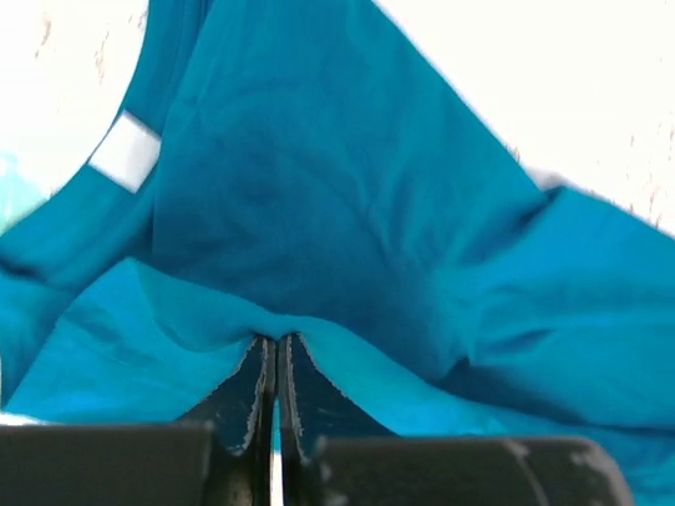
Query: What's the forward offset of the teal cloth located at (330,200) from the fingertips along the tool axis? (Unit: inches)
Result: The teal cloth located at (330,200) is 4.0 in ahead.
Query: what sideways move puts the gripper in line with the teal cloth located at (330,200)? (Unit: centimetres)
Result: 2.5 cm to the right or so.
